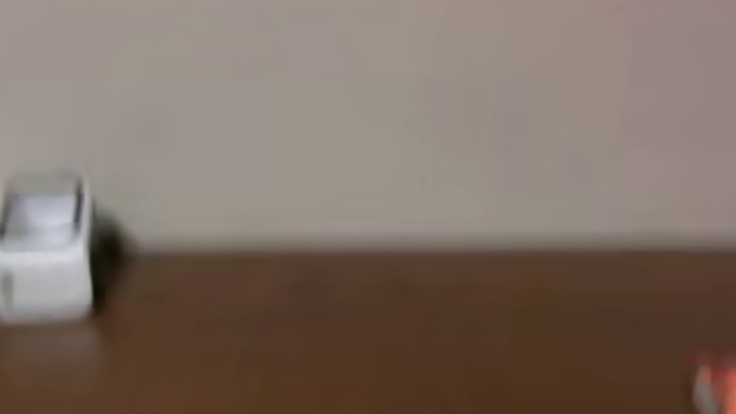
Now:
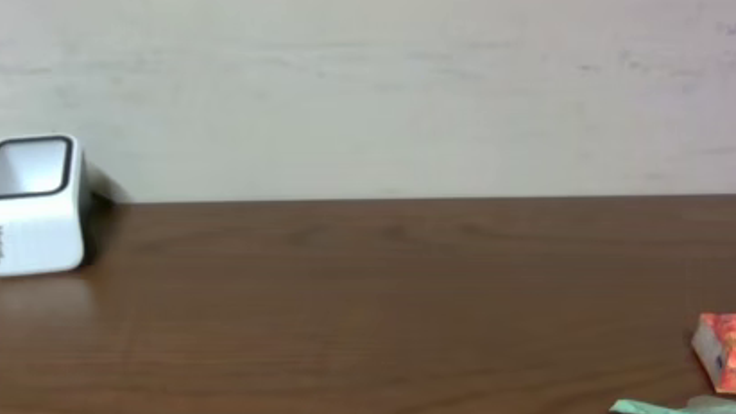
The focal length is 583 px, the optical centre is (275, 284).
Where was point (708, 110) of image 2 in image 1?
[701, 162]
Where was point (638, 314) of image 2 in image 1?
[637, 366]
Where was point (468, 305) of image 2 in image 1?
[470, 356]
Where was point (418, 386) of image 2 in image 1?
out of view
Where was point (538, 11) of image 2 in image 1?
[534, 69]
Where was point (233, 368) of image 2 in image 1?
out of view
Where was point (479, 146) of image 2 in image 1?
[479, 195]
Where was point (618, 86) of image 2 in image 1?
[613, 139]
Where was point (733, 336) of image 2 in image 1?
[731, 389]
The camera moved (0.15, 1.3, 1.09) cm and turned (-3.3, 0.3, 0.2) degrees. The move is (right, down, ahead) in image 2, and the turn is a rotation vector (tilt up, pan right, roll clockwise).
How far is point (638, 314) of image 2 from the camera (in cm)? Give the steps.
Same point in image 1: (637, 366)
Lens distortion: small
Corrected for the turn = (637, 366) rotated by (3.3, -0.3, -0.2) degrees = (631, 331)
Shift in y = 331 - 314 = 17 px
Pixels from centre = 331 - 284 = 47 px
Depth = (focal length * move down - pixels from centre * move ahead) / shift = (583 * 1.3 - 47 * 1.09) / 17 = (757.9 - 51.23) / 17 = 706.67 / 17 = 41.6 cm
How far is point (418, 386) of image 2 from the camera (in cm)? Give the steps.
Same point in image 1: out of view, so can't triangulate
Depth by eye: about 36.4 cm
